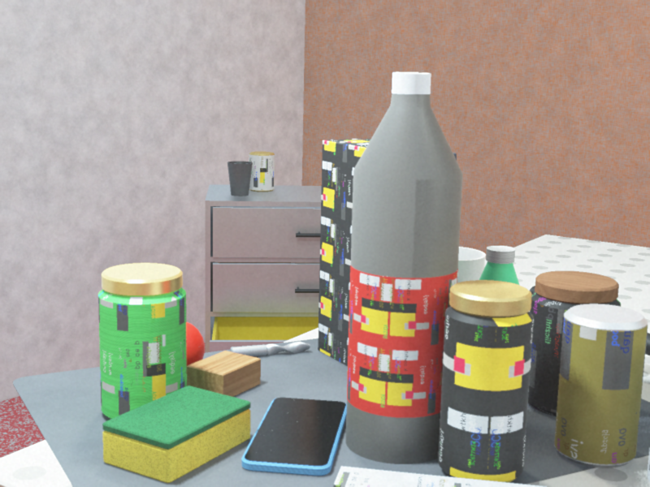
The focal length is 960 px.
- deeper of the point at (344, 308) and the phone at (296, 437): The point at (344, 308)
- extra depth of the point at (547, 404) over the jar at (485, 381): 167 millimetres
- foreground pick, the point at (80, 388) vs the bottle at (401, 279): The bottle at (401, 279)
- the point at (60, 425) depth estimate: 838 millimetres
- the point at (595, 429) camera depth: 768 millimetres
